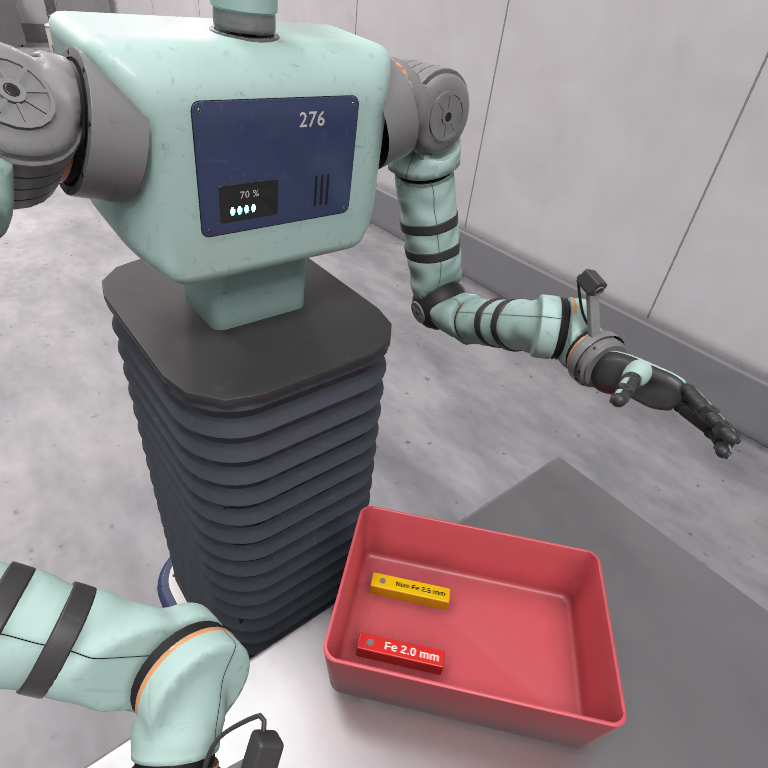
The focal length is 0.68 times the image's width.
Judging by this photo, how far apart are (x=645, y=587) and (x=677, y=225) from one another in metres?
1.89

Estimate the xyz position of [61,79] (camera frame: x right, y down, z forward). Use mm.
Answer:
(-257, -243, 424)

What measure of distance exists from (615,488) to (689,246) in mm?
1050

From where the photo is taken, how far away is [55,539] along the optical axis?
4.930 ft

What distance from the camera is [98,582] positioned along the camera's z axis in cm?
141.4

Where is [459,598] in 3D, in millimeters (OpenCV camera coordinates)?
(97, 276, 683)

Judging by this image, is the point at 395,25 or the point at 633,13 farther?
the point at 395,25

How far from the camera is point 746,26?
1784 mm

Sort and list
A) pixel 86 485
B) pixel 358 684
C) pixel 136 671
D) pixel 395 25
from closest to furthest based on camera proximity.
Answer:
pixel 136 671
pixel 358 684
pixel 86 485
pixel 395 25

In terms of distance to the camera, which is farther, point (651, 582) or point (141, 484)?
point (141, 484)

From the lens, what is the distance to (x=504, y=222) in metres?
2.82

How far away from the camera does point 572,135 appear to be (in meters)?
2.38

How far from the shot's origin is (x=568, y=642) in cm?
65.0

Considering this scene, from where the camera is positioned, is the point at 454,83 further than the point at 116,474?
No

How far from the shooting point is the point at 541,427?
2.09 meters

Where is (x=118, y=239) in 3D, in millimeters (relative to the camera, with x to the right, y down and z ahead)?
(-1533, -834, 3067)

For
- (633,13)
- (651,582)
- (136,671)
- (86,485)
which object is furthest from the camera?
(633,13)

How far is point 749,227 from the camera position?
1.96 metres

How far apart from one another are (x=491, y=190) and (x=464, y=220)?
25.9 cm

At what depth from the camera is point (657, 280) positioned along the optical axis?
7.510ft

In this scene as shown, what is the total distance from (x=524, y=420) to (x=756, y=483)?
857 millimetres

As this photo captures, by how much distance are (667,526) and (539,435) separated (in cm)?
52.5

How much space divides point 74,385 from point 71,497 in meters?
0.58
